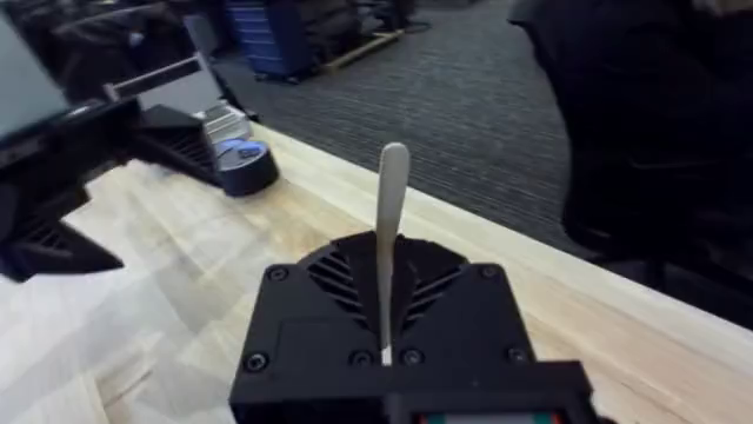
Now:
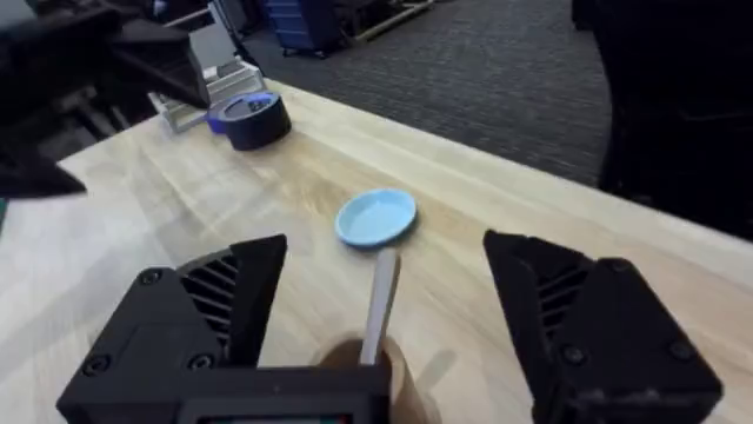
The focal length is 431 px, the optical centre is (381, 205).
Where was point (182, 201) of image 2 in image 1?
[178, 247]
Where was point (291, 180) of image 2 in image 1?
[282, 229]
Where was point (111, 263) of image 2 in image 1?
[111, 308]
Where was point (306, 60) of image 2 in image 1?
[279, 85]
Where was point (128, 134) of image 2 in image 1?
[116, 174]
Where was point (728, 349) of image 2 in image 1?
[656, 390]
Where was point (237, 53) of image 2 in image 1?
[222, 97]
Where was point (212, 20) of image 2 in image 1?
[198, 67]
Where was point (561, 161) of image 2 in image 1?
[526, 192]
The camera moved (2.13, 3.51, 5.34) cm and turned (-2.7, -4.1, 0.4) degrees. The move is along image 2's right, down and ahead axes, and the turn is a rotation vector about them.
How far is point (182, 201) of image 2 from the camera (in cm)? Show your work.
Same point in image 1: (178, 247)
Lens distortion: small
Corrected for the turn = (178, 247) rotated by (2.7, 4.1, -0.4) degrees = (215, 227)
Parallax in x = 215 - 182 = 33 px
Pixels from centre = 215 - 381 = -166 px
Depth = (focal length · move right - pixels from centre · move ahead) / parallax = (431 · 2.13 - (-166) · 5.34) / 33 = (918.03 - (-886.44)) / 33 = 1804.47 / 33 = 54.7 cm
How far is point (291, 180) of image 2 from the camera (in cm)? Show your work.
Same point in image 1: (282, 229)
Lens distortion: small
Corrected for the turn = (282, 229) rotated by (2.7, 4.1, -0.4) degrees = (314, 209)
Parallax in y = 209 - 180 = 29 px
Pixels from centre = 209 - 205 = 4 px
Depth = (focal length · move down - pixels from centre · move ahead) / parallax = (431 · 3.51 - 4 · 5.34) / 29 = (1512.81 - 21.36) / 29 = 1491.45 / 29 = 51.4 cm
